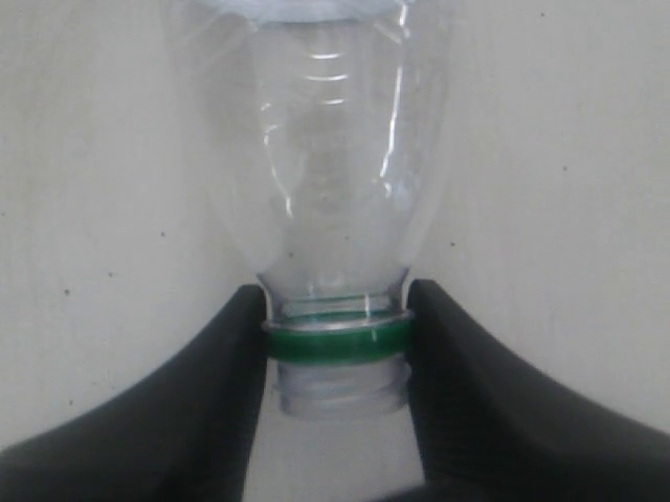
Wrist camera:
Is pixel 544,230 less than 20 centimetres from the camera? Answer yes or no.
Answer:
Yes
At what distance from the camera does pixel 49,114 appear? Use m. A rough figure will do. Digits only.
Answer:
0.15
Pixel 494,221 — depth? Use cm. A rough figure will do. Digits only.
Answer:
15
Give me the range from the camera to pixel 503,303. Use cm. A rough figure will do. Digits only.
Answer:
14
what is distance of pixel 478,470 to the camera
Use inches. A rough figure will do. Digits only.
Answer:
3
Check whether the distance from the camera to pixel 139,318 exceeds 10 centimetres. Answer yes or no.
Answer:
Yes
